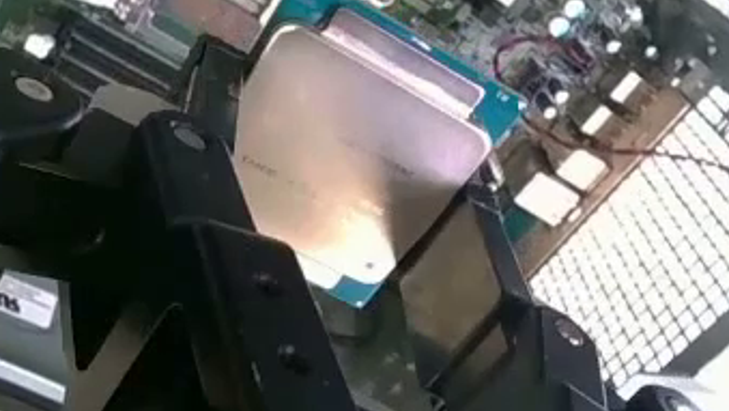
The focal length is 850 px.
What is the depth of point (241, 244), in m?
0.091
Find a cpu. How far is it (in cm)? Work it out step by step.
Location: (349, 145)
Edge pixels: (246, 83), (447, 208)
Size in the image = sqrt((447 - 246)**2 + (208 - 83)**2) = 237 px
Physical size ~ 4.0 cm
Depth = focal length * physical size / size in the image = 850 * 4.0 / 237 = 14.3 cm
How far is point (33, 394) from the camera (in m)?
0.246
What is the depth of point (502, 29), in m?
0.346
